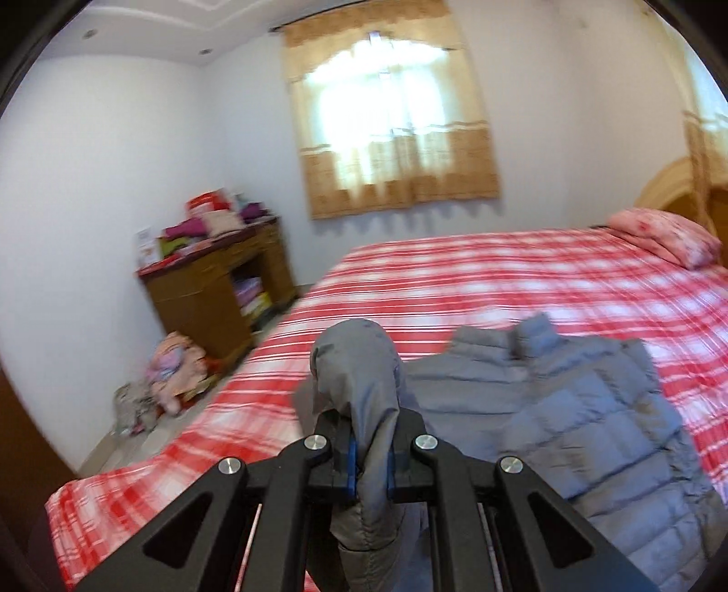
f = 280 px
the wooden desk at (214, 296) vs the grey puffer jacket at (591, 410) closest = The grey puffer jacket
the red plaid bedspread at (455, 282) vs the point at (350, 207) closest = The red plaid bedspread at (455, 282)
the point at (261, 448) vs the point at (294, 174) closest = The point at (261, 448)
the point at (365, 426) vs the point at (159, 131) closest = The point at (365, 426)
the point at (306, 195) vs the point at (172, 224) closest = The point at (172, 224)
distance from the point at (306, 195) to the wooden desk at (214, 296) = 1.19 m
